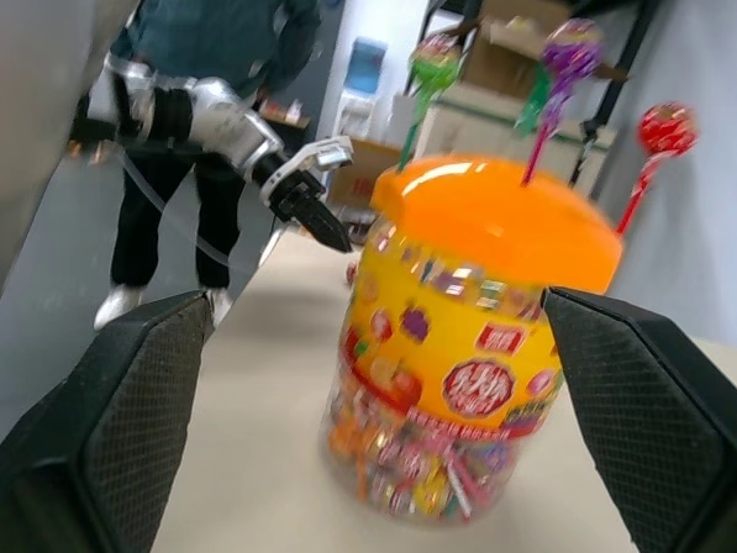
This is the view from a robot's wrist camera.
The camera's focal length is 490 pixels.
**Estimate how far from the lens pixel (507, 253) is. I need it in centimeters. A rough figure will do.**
23 centimeters

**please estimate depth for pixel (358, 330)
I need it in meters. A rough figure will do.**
0.28 meters

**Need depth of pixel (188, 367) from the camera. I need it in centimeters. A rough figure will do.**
9 centimeters

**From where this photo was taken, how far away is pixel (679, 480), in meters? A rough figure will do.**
0.06 meters

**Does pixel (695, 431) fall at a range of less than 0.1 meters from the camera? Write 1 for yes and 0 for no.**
1

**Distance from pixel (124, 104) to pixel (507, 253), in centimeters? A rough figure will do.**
36 centimeters

